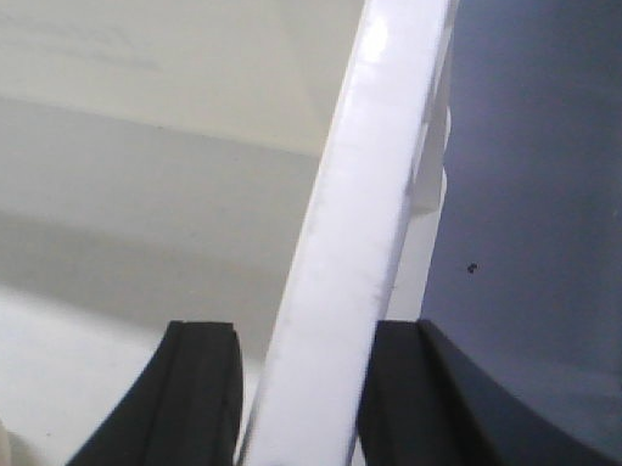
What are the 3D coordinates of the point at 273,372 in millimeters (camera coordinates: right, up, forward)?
(-6, -21, 90)

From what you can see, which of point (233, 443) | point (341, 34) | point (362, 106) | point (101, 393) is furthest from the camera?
point (101, 393)

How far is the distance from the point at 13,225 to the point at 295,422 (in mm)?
348

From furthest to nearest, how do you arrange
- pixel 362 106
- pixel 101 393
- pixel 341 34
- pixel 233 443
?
pixel 101 393 → pixel 341 34 → pixel 362 106 → pixel 233 443

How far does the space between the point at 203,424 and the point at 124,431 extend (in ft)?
0.03

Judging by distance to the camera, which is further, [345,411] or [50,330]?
[50,330]

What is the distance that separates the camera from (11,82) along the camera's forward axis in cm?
40.5

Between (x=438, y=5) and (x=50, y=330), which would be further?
(x=50, y=330)

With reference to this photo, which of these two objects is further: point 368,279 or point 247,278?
point 247,278

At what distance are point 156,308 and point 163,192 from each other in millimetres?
70

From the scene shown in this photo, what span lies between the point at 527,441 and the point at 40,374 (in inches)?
12.69

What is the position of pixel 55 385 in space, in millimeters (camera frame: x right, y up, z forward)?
(-140, -83, 335)

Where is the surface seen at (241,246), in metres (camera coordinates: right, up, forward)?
(-0.040, -0.008, 0.349)

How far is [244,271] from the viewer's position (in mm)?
342

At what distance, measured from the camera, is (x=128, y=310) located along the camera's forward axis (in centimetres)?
34.0

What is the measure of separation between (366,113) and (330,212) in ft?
0.07

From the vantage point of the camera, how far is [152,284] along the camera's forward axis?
0.34 m

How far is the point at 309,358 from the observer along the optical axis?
9.3cm

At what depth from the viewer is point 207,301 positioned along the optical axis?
34.2cm

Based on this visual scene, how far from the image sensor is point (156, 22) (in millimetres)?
285

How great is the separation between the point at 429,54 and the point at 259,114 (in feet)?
0.79

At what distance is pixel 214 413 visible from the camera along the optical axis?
8.3cm

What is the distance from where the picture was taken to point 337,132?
0.365 feet
